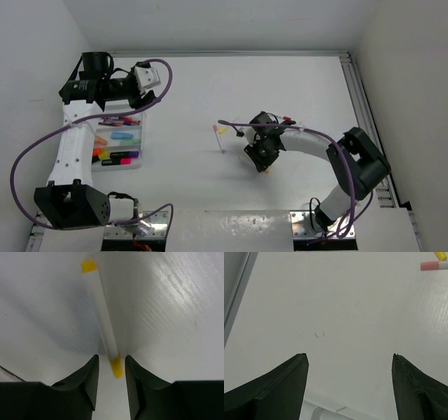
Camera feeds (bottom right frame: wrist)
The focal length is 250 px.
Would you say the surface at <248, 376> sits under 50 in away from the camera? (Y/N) Y
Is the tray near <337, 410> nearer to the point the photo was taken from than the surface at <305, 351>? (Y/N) Y
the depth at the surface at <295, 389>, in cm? about 12.8 cm
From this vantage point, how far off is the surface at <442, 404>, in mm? about 71 mm
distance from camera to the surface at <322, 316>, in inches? about 19.0 in
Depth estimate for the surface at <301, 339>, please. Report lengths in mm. about 497 mm
